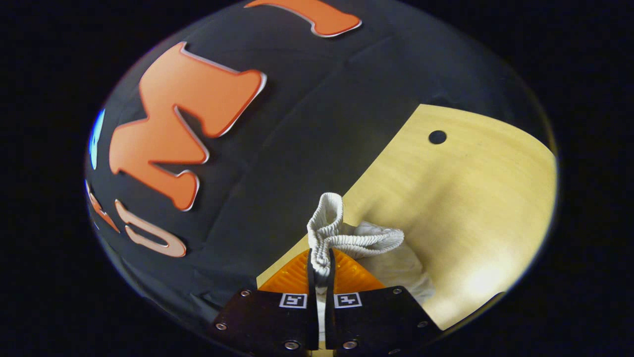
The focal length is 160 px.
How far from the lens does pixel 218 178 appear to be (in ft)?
0.935

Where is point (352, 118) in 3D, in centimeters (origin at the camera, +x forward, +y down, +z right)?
(36.1, -18.2, 8.8)

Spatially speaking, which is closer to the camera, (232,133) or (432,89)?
(232,133)

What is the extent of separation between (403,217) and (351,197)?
0.214 metres

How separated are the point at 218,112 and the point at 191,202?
0.758 ft

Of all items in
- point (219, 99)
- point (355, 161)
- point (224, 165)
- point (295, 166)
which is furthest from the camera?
point (355, 161)

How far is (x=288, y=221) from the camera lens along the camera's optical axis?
46.0 centimetres

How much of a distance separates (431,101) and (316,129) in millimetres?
527

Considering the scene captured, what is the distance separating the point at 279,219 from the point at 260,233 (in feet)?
0.269

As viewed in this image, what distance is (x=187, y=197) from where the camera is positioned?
263 mm

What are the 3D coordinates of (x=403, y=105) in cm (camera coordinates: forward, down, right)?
(42.1, -29.6, 29.1)

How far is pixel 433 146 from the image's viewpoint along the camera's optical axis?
371 millimetres

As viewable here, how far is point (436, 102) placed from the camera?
0.423m

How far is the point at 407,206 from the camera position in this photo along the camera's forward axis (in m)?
0.347

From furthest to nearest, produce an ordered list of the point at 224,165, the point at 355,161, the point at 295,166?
1. the point at 355,161
2. the point at 295,166
3. the point at 224,165

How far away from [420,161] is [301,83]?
0.384 metres

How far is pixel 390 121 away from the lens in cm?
43.6

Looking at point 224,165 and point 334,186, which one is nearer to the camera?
point 224,165

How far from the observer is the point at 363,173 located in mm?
545

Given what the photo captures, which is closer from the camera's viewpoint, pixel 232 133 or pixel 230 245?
pixel 232 133

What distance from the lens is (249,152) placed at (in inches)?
11.43

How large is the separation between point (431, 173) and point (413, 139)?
0.176 meters

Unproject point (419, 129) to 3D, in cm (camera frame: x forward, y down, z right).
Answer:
(44.1, -20.8, 35.4)
